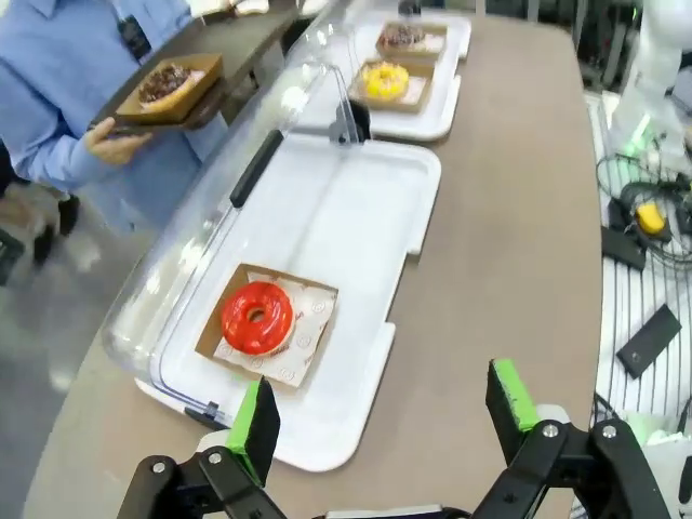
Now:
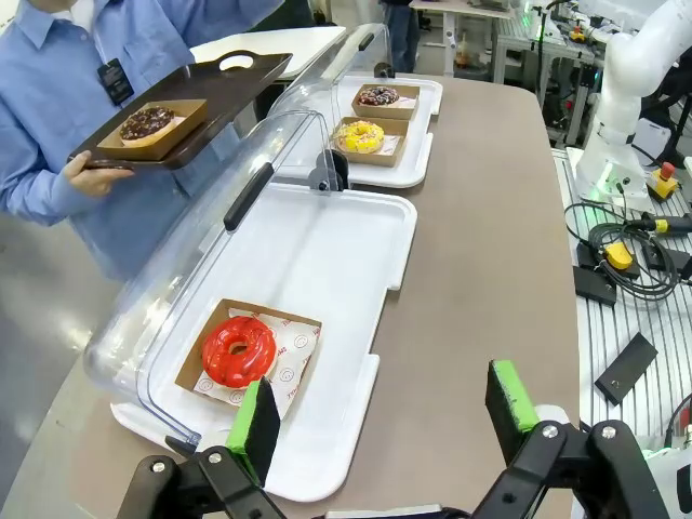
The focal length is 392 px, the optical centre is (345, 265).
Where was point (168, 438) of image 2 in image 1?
[186, 409]
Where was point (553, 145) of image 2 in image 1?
[588, 86]
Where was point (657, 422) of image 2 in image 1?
[674, 401]
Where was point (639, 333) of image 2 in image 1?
[665, 304]
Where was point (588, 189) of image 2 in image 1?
[623, 142]
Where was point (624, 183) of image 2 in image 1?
[660, 138]
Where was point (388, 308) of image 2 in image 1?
[408, 271]
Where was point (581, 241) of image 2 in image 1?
[612, 199]
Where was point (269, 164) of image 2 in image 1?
[278, 131]
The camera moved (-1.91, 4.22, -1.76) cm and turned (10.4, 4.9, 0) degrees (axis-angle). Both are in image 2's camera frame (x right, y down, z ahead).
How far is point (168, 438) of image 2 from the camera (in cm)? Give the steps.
In image 1: (186, 409)
Lens distortion: too large to triangulate
Depth ≈ 33.9 cm
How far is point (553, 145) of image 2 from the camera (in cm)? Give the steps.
In image 1: (588, 86)
Lens distortion: too large to triangulate
Depth ≈ 214.0 cm
